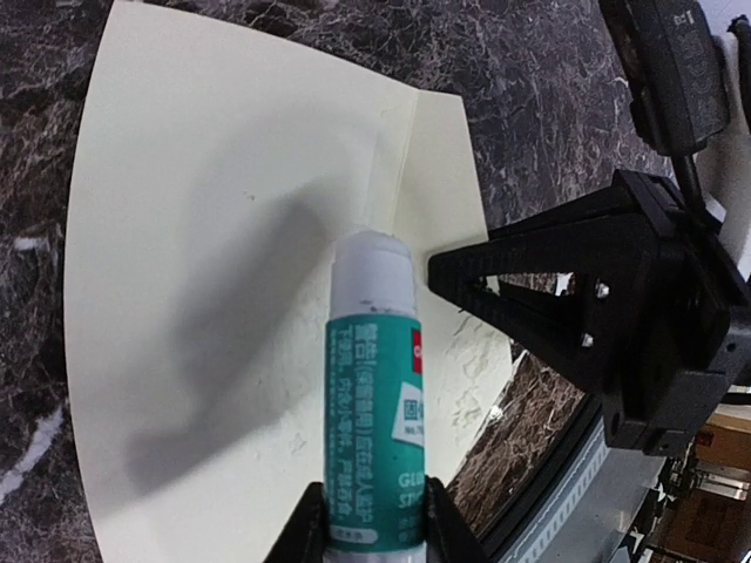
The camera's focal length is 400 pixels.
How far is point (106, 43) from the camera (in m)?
0.090
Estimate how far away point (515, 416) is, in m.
0.226
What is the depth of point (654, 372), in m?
0.099
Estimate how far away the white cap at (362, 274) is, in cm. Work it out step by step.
Actual size ≈ 1.8 cm
Endpoints: (333, 275), (413, 274)
Apparent size = √((413 - 333)² + (275 - 274)²) = 80 px
Distance = focal length × actual size / apparent size = 400 × 1.8 / 80 = 9.0 cm
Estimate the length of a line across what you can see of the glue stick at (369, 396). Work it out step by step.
Actual size ≈ 2.1 cm
Endpoints: (325, 397), (421, 396)
Apparent size = √((421 - 325)² + (397 - 396)²) = 96 px
